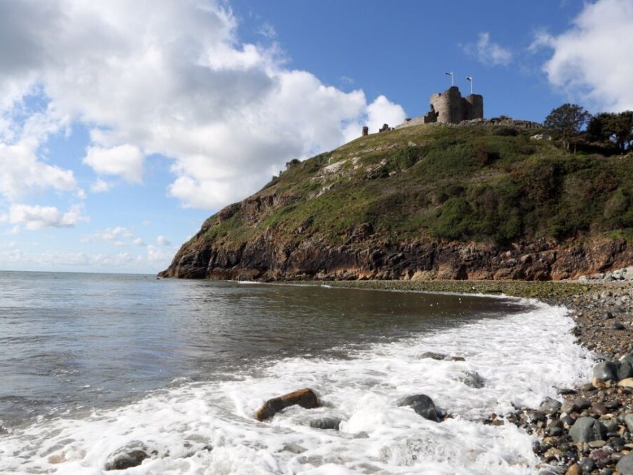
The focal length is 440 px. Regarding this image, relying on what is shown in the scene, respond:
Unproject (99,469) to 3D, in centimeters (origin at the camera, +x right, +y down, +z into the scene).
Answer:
(-261, 280, 524)

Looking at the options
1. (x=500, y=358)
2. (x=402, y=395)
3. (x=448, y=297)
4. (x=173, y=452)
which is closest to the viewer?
(x=173, y=452)

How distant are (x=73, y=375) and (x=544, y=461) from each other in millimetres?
9304

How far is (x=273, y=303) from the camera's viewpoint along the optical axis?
2892cm

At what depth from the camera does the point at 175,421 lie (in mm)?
6796

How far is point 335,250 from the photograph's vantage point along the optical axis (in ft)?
202

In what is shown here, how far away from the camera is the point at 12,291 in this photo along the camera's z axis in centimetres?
4350

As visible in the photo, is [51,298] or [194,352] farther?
[51,298]

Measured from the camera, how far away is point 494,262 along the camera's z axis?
160ft

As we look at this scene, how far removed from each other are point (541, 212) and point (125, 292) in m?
47.1

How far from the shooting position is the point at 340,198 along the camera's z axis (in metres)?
75.5

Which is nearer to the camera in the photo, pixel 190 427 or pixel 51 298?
pixel 190 427

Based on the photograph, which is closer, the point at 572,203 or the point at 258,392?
the point at 258,392

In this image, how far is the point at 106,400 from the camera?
8019 mm

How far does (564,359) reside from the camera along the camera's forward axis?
10.4 meters

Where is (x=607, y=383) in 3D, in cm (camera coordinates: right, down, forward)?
(524, 263, 790)

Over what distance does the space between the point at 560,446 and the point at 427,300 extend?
25.2m

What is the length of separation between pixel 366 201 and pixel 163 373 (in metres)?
60.8

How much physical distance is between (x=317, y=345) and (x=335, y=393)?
536cm

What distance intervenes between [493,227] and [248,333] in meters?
43.2

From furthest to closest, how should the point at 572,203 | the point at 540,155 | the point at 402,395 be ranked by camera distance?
1. the point at 540,155
2. the point at 572,203
3. the point at 402,395

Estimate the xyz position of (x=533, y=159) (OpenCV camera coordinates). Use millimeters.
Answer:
(31883, -11486, 64357)

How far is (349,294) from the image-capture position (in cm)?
3774
